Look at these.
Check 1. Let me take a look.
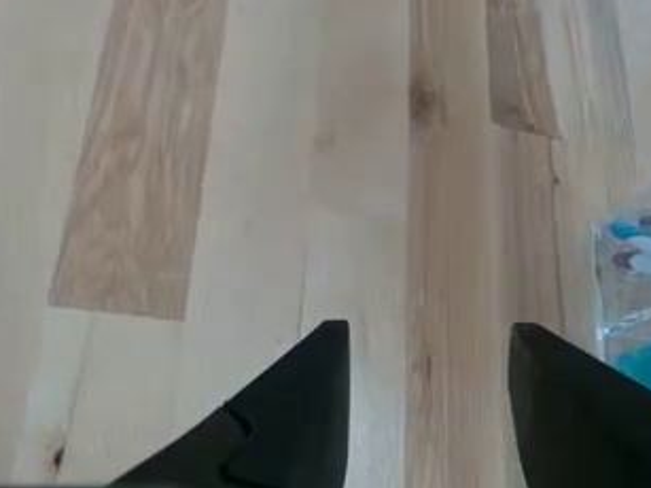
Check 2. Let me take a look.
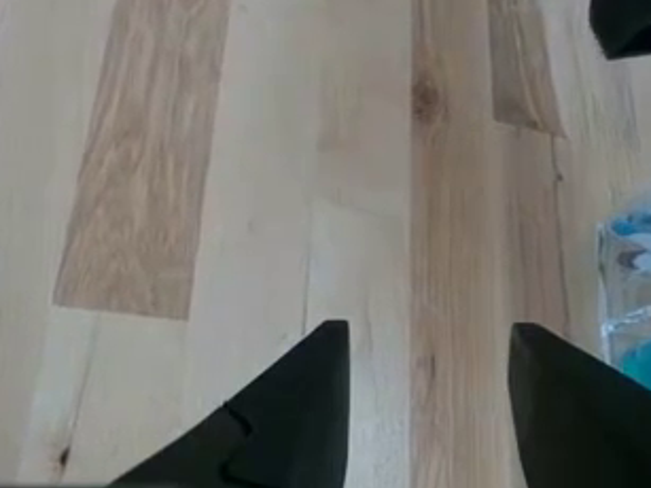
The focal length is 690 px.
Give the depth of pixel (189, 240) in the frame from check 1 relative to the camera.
10.4 inches

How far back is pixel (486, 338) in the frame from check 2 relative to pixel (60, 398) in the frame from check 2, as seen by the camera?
2.2 inches

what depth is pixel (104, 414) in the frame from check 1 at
9.2 inches

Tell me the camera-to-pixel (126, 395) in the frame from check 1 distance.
9.4 inches

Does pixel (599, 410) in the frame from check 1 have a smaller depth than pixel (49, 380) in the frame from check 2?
yes

